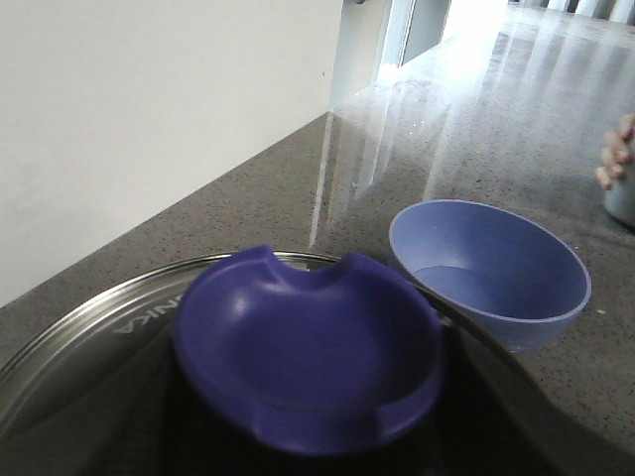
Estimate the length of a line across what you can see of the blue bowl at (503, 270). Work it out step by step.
Real size ≈ 14.3 cm
Opposite edges: (411, 206), (571, 320)
Size in pixels = √((571 - 411)² + (320 - 206)²) = 196 px
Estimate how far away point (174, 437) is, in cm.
9.6
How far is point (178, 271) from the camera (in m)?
0.194
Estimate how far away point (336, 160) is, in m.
0.614
